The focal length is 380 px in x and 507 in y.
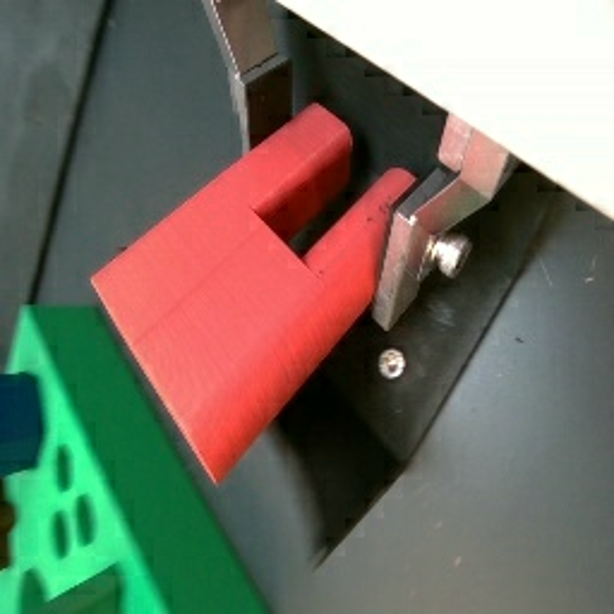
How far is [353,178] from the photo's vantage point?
17.1 centimetres

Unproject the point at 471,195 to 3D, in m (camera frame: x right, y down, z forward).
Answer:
(0.051, -0.025, 0.110)

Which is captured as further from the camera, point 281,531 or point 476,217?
point 281,531

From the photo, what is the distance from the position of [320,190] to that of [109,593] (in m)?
0.18

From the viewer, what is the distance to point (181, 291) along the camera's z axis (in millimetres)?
122

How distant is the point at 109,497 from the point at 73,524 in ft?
0.14

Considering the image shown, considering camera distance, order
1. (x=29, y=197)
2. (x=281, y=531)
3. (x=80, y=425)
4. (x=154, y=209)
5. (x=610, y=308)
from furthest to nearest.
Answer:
1. (x=29, y=197)
2. (x=154, y=209)
3. (x=80, y=425)
4. (x=281, y=531)
5. (x=610, y=308)

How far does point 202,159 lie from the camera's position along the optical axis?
23.8 centimetres

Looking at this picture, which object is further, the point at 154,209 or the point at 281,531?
the point at 154,209

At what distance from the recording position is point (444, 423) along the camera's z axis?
0.512ft

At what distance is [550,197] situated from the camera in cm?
13.2

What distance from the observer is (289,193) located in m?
0.15

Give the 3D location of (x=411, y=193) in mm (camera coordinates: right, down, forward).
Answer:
(34, -27, 114)

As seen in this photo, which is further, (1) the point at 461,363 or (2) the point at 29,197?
(2) the point at 29,197

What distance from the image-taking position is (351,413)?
0.542ft

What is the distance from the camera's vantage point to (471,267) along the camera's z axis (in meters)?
0.14

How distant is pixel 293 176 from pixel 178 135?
0.14 metres

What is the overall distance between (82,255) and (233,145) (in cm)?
17.7

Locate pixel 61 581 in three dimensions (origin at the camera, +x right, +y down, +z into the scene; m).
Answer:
(-0.149, 0.127, 0.232)

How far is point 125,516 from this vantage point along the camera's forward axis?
0.655ft

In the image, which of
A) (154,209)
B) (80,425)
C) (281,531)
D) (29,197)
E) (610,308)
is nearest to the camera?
(610,308)

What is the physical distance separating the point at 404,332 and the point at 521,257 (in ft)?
0.16

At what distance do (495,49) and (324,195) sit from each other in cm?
10.6
